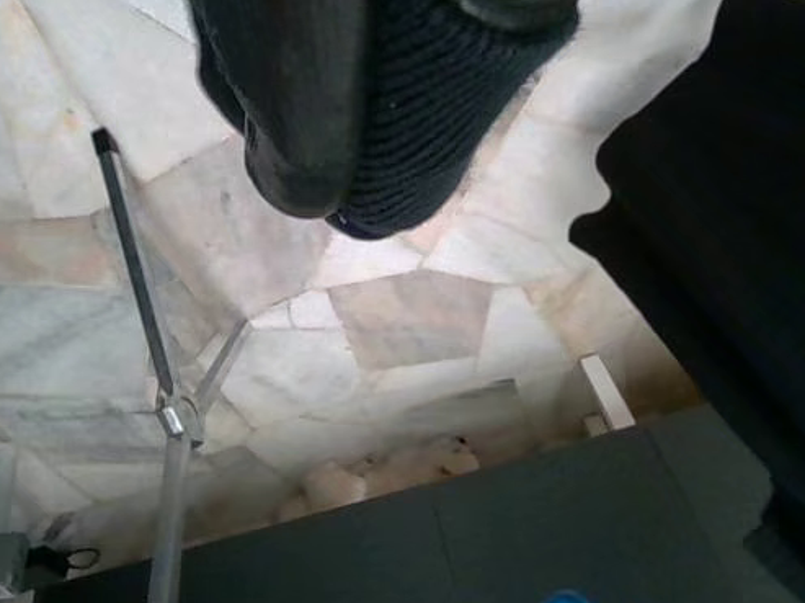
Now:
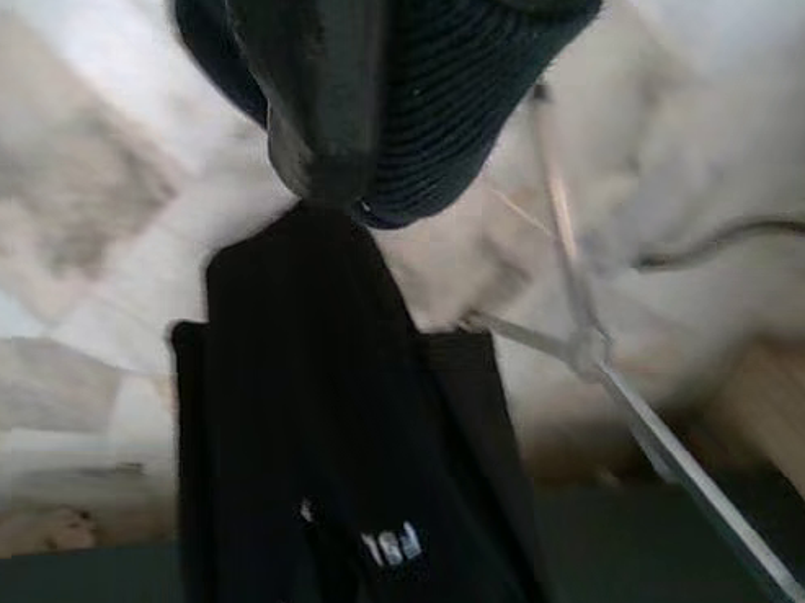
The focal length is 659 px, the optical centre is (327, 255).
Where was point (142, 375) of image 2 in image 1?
[514, 284]
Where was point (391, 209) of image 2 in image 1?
on the gripper
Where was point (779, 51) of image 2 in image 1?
out of view
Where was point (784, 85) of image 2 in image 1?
out of view
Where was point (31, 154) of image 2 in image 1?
hidden
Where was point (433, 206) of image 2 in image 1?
on the gripper
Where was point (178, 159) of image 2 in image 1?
hidden
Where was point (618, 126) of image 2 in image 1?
out of view
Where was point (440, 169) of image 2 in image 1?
on the gripper
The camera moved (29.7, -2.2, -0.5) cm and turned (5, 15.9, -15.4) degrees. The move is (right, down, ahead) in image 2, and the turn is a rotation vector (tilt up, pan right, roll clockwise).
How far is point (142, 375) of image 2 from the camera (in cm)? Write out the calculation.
Match in image 1: (514, 284)
Lens distortion: small
Corrected for the turn = (514, 284) rotated by (-5, -15.9, 15.4) degrees = (308, 363)
Parallax in x = 308 − 142 = 166 px
Pixels from centre = 308 − 327 = -19 px
Depth = (focal length × move right − pixels from centre × move ahead) / parallax = (659 × 29.7 − (-19) × (-0.5)) / 166 = (19572.3 − 9.5) / 166 = 19562.8 / 166 = 117.8 cm
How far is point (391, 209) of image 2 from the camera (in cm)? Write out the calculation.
Match in image 1: it moves with the camera, so can't triangulate
Depth by eye ≈ 8.5 cm
